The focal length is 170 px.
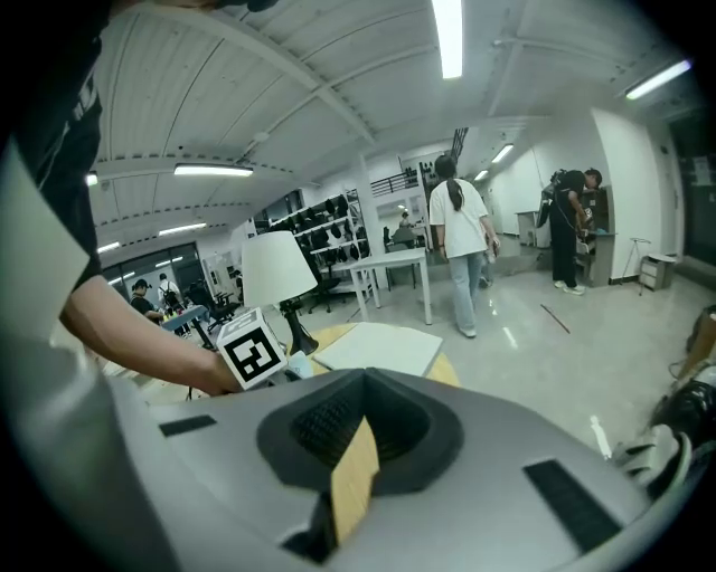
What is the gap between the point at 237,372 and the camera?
0.153 metres

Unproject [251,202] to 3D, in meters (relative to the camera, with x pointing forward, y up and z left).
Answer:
(3.968, 2.276, 3.121)

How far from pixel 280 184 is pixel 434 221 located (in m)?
3.901

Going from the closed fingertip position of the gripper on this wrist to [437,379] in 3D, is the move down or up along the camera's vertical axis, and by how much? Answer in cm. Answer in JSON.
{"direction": "down", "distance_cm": 13.7}

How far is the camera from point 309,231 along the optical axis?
119.23 inches

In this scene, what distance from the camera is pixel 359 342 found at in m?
0.477

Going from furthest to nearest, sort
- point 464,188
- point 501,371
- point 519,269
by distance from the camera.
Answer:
1. point 519,269
2. point 464,188
3. point 501,371

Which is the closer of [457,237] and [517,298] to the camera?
[457,237]

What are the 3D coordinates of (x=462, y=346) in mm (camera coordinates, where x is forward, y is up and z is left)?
(1325, -562, -889)

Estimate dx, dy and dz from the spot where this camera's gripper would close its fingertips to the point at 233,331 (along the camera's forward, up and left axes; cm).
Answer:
(6.2, -0.3, 14.6)

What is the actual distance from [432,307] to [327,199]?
2.366m

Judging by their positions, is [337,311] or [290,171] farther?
[290,171]

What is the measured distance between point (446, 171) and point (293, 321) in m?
1.602

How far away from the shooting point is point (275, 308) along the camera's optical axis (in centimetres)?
343.2

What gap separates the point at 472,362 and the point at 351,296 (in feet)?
7.921

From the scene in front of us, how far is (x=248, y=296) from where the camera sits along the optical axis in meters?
0.378

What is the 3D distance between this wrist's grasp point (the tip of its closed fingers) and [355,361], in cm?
32.5

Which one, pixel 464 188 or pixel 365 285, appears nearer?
pixel 464 188

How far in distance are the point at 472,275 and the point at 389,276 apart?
1.880 metres

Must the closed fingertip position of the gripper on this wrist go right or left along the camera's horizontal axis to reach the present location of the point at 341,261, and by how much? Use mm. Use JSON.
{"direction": "left", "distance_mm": 374}

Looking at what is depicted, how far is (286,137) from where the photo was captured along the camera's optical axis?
6.751 feet

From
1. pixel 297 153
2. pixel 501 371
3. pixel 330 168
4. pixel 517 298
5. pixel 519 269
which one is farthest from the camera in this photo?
pixel 330 168

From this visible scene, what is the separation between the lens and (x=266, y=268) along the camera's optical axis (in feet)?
1.221

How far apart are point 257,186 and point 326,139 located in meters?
2.009

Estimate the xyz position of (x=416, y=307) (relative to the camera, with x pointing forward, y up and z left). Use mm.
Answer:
(2212, -325, -732)

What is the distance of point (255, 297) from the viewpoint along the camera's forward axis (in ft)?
1.202

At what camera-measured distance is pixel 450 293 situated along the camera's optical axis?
7.729 feet
